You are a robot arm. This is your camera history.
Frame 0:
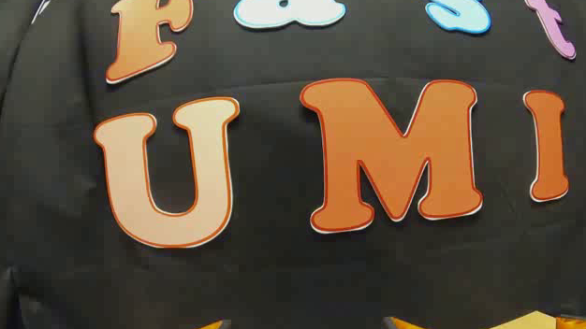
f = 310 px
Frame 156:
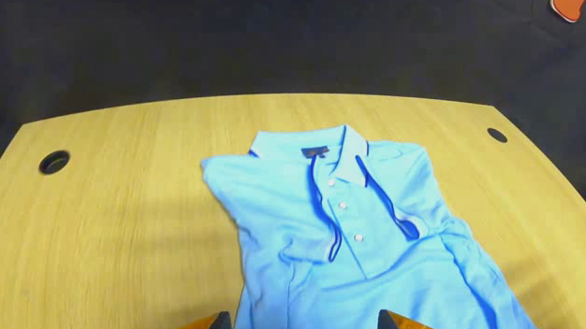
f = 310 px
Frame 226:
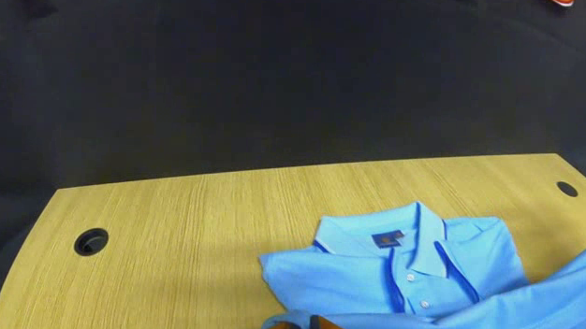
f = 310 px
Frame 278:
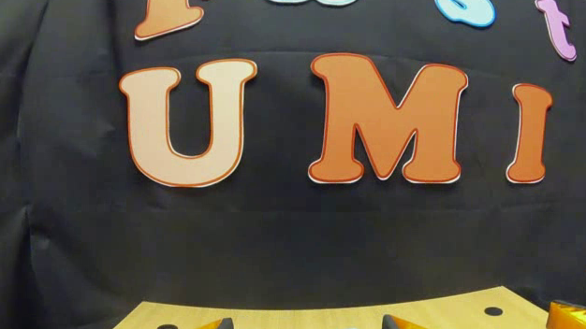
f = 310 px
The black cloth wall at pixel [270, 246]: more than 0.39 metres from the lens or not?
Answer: Yep.
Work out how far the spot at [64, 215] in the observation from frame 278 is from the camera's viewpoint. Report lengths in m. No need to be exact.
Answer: I'd say 0.60 metres.
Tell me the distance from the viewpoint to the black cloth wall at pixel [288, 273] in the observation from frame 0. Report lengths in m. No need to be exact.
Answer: Looks like 0.57 metres.
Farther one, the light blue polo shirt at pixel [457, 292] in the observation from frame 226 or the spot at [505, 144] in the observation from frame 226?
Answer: The spot at [505, 144] in the observation from frame 226, by depth.
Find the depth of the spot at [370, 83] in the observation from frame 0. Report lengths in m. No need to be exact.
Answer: 0.58 metres or so.
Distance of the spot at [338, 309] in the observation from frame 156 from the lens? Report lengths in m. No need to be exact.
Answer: It's about 0.25 metres away.
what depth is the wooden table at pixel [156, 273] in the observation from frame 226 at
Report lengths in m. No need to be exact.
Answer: 0.30 metres from the camera.
